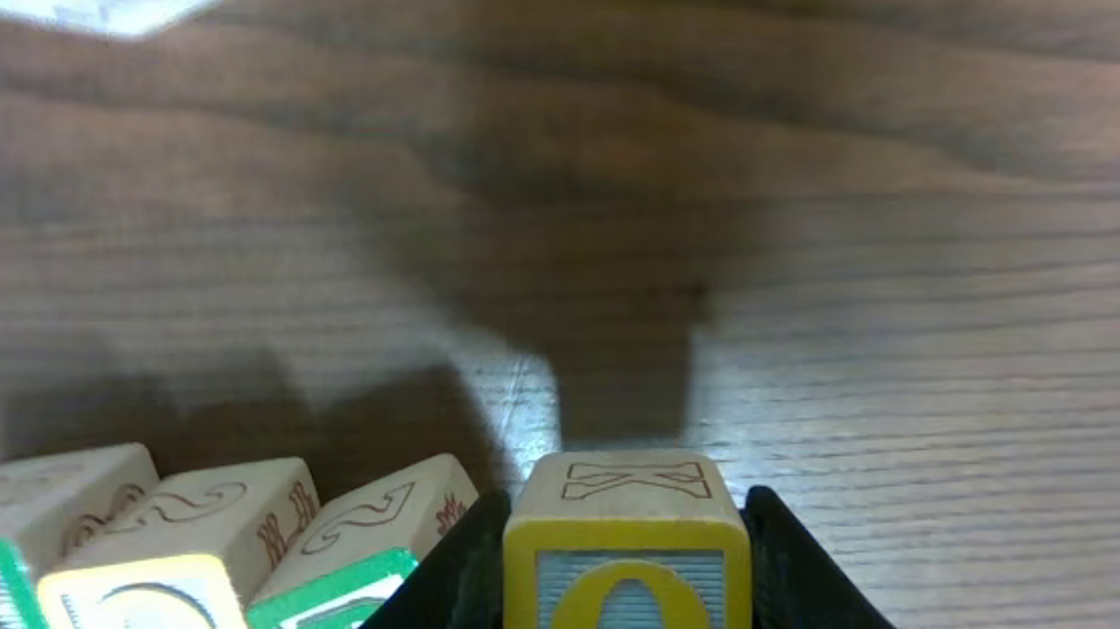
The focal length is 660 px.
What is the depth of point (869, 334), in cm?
12.2
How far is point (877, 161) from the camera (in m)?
0.114
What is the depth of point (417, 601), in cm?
6.5
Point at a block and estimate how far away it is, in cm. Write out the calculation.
Position in the image: (624, 541)
Edge pixels: (503, 554), (749, 554)
Size in pixels = 749 - 503 = 246 px
True size ≈ 2.8 cm
Depth = focal length · true size / size in pixels = 660 · 2.8 / 246 = 7.5 cm
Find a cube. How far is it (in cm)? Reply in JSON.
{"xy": [379, 527], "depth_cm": 10.9}
